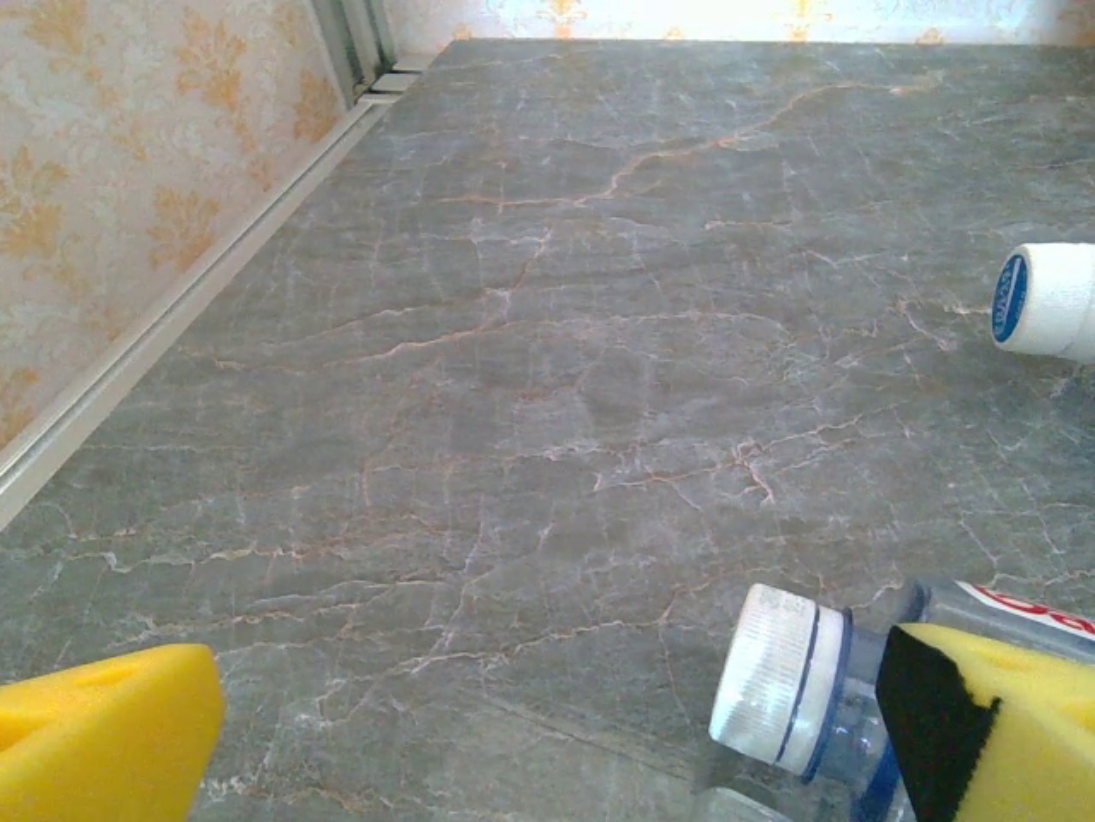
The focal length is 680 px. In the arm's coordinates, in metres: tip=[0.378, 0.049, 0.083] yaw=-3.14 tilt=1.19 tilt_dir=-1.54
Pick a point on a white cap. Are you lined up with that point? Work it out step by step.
White cap: at (781, 667)
Where the gripper would land, going straight down: (576, 790)
Gap right in the picture ≈ 0.039 m
Gap up in the picture ≈ 0.010 m
Picture right, in the arm's axes = (cos(yaw), sin(yaw)) = (cos(-3.14), sin(-3.14)) = (-1.000, -0.002)
Picture up, in the arm's axes = (-sin(yaw), cos(yaw)) = (0.002, -1.000)
Move = gap right × picture right + gap up × picture up = 0.039 × (-1.000, -0.002) + 0.010 × (0.002, -1.000) = (-0.039, -0.010) m
New position = tip + move = (0.378, 0.049) + (-0.039, -0.010) = (0.339, 0.039) m
Distance to move = √((-0.039)² + (-0.010)²) = 0.040 m
Lined up (within 0.02 m)? 0.040 ≥ 0.02, so no
